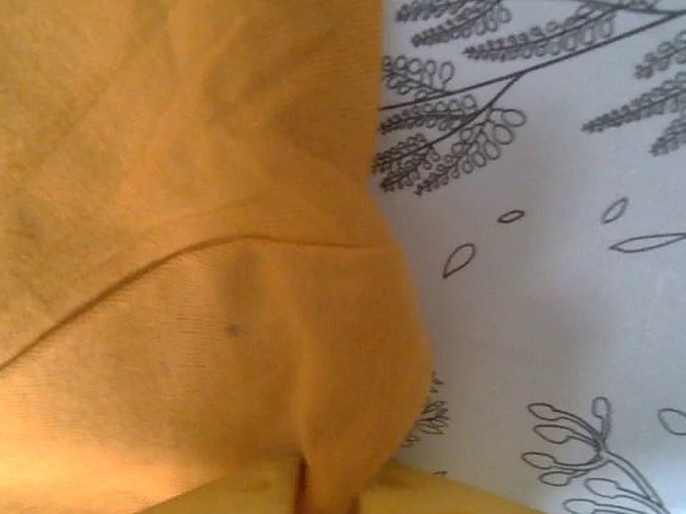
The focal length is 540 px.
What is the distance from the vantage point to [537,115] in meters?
0.067

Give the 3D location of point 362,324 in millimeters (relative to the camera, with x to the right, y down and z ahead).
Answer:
(3, 10, 76)

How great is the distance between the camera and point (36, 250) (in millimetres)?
80

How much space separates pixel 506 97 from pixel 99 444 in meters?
0.083

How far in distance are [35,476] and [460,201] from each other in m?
0.091

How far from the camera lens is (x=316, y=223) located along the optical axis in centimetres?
7.3

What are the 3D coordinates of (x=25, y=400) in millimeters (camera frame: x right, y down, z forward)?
(-54, 24, 87)

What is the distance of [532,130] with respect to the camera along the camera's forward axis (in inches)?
2.67

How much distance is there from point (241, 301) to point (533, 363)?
43mm

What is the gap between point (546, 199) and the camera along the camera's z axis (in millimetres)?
70

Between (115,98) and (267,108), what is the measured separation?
2.2cm

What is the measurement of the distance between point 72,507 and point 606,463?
0.313ft

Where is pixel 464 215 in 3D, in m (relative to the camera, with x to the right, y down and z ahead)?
(0.016, -0.005, 0.073)

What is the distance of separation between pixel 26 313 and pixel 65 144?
0.029m

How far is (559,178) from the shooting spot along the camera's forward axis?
69mm

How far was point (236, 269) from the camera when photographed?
7.7 cm

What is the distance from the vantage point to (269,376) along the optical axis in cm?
8.2

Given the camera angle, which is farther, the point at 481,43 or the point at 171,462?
the point at 171,462

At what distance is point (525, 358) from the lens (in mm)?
78
